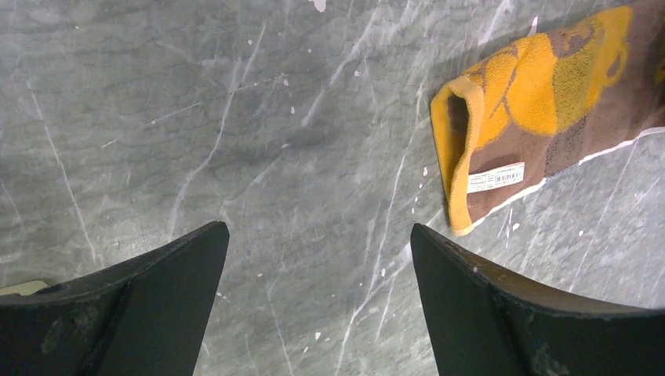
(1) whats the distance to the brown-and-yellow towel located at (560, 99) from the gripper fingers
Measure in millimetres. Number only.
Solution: 246
